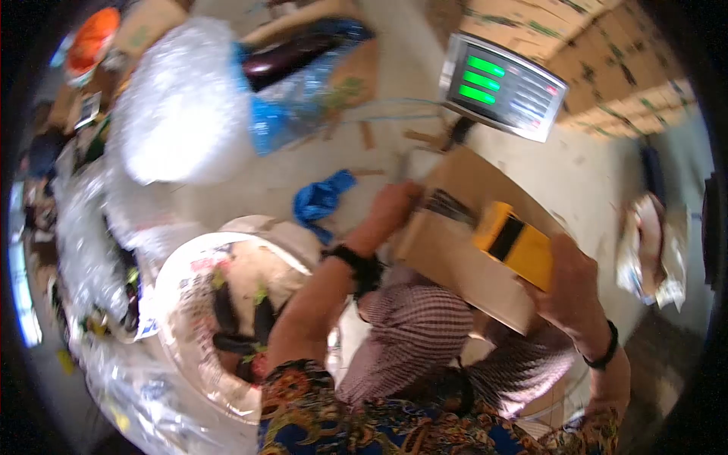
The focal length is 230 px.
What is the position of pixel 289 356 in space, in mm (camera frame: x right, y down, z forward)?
(-97, 162, 257)

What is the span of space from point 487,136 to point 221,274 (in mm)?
1020

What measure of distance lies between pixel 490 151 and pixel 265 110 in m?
0.673

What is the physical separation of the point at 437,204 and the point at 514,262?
0.400 ft

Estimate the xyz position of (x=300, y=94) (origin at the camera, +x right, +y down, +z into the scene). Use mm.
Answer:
(-135, -288, 417)

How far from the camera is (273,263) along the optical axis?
677 mm

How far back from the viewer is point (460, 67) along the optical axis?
295mm

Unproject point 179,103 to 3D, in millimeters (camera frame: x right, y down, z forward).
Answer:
(-428, -295, 345)

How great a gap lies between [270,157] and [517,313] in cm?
72.3

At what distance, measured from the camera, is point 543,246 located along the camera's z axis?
0.206 m

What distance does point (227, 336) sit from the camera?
0.682m

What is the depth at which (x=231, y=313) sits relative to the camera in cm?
69.5

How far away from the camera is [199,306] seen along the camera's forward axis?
2.136ft

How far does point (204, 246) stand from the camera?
556 millimetres

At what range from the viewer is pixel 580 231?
2.189 feet

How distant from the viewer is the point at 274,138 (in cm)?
49.3

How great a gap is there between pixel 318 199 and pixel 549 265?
581 mm
